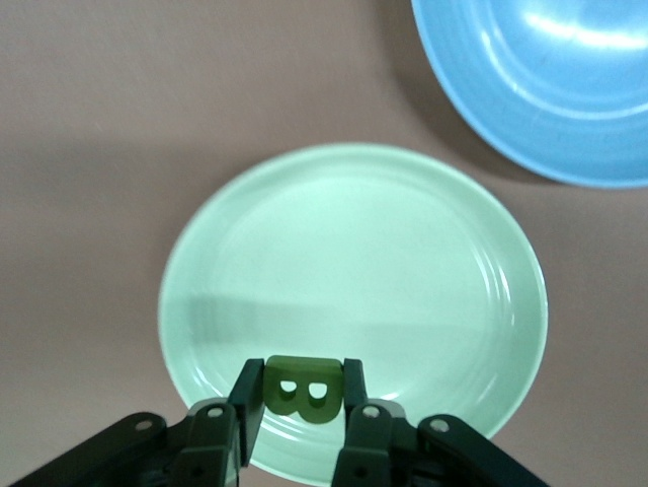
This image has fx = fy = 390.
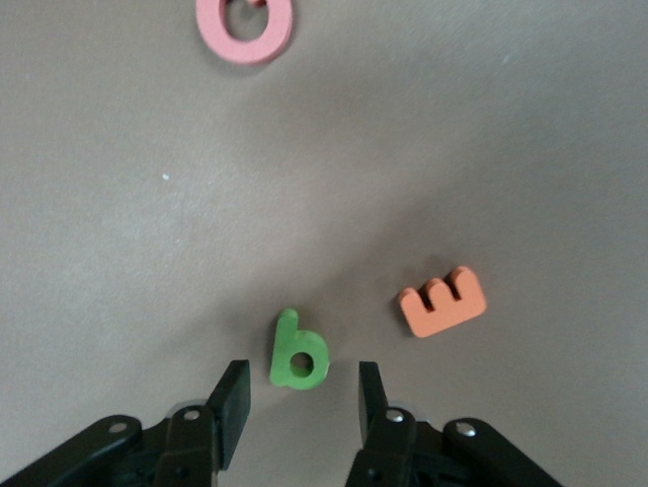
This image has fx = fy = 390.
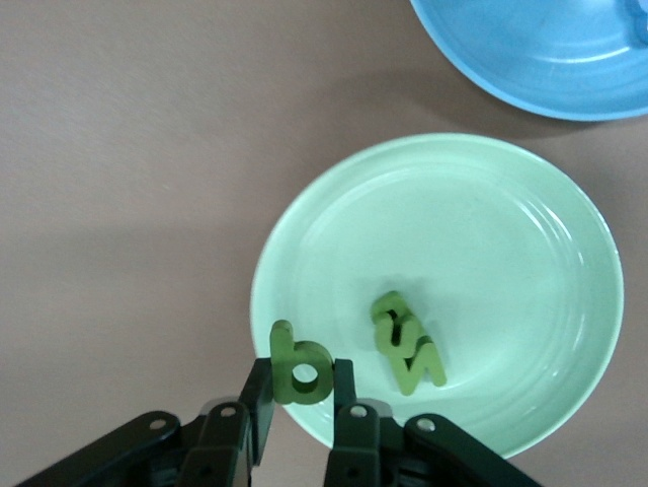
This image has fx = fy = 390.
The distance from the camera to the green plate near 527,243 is 22 cm.
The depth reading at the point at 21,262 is 24 cm.
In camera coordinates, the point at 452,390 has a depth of 25 cm.
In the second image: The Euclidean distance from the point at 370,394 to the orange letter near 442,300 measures 5 cm.
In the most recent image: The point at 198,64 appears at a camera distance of 21 cm.
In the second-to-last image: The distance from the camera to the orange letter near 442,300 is 16 cm.
